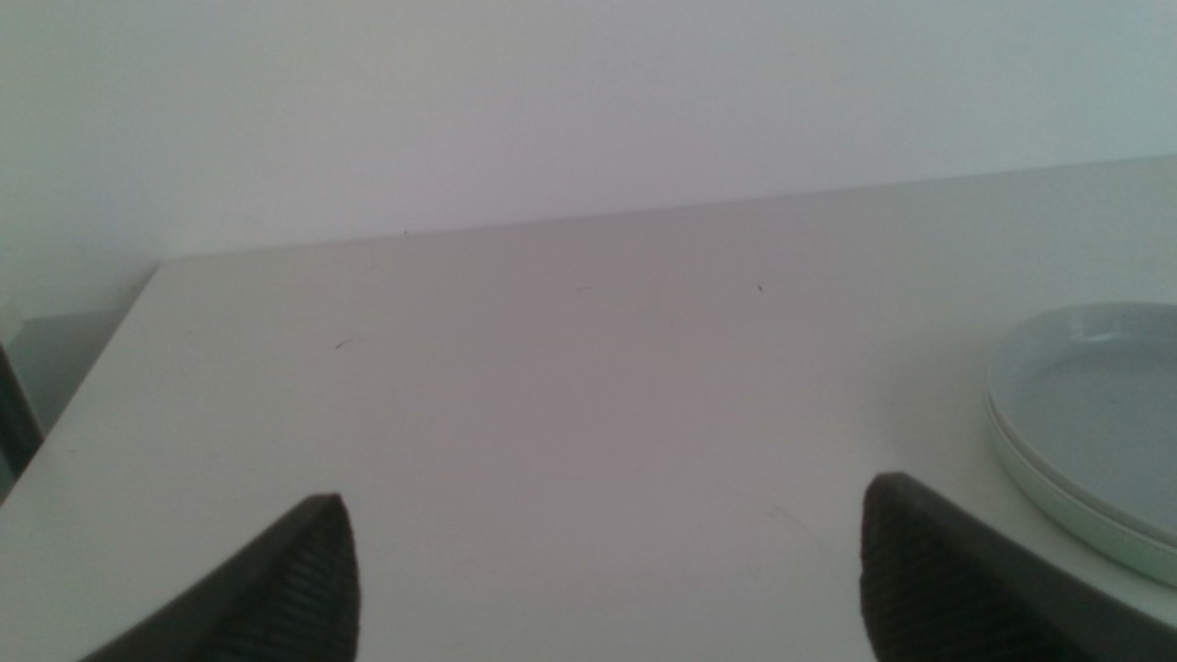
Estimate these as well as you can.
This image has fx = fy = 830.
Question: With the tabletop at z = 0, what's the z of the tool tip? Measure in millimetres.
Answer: 160 mm

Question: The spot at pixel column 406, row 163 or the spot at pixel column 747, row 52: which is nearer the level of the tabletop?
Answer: the spot at pixel column 406, row 163

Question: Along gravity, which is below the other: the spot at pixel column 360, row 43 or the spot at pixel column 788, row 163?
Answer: the spot at pixel column 788, row 163

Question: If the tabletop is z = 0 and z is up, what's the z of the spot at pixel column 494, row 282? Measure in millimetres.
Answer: 0 mm

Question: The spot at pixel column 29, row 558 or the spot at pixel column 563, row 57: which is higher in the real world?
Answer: the spot at pixel column 563, row 57

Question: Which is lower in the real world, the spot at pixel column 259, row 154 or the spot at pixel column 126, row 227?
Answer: the spot at pixel column 126, row 227

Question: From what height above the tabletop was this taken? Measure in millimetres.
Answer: 243 mm

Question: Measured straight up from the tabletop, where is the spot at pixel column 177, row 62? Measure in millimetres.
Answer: 142 mm

